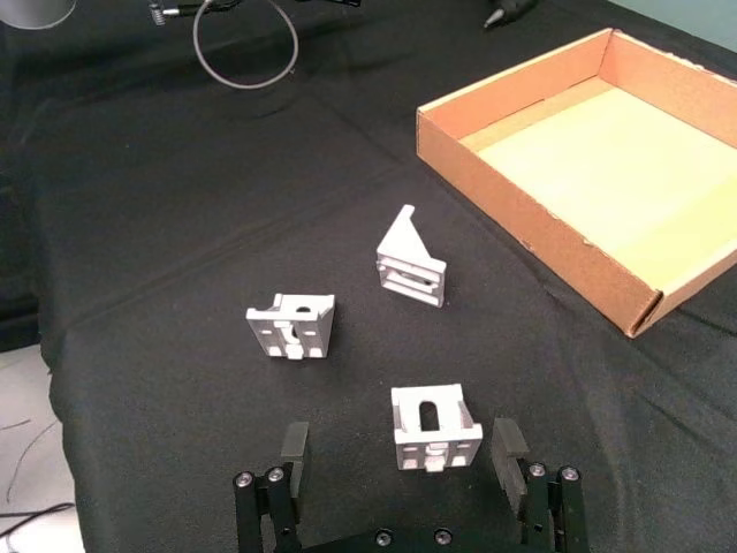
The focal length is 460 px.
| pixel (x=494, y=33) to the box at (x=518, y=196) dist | 28.3 cm |
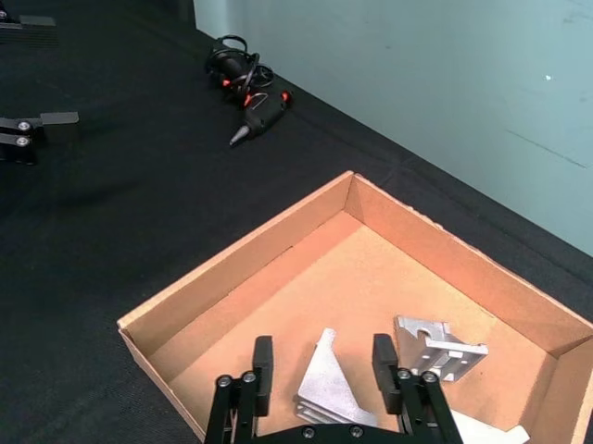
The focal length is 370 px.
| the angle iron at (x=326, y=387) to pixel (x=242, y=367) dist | 5.9 cm |
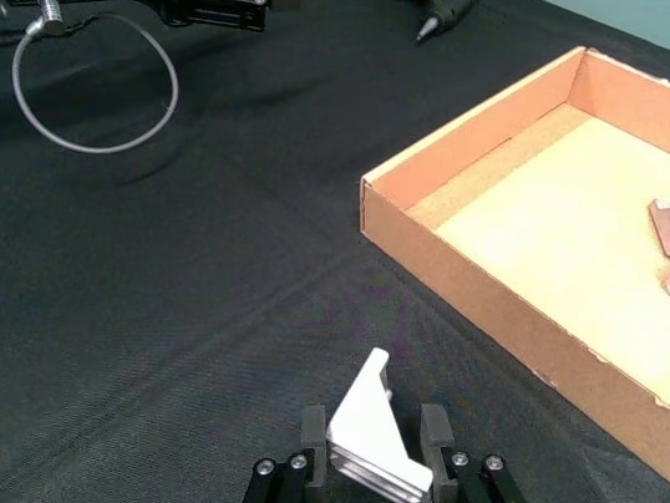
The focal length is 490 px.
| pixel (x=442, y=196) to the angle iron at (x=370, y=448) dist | 17.6 cm |
